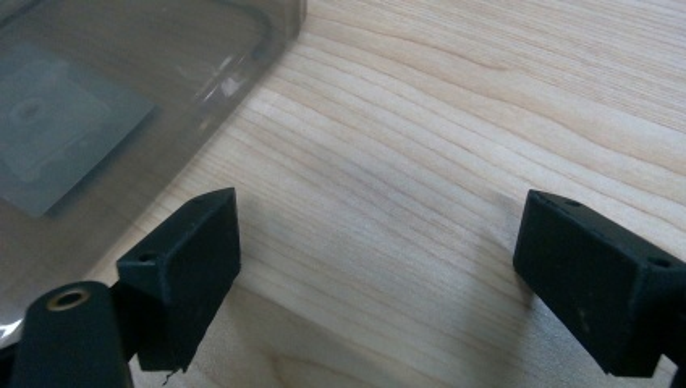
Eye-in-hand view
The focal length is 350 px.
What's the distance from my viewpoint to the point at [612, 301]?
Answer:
Somewhere near 6.3 cm.
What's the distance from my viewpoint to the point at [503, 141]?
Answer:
Somewhere near 12.0 cm.
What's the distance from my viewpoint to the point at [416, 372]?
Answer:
Somewhere near 8.7 cm.
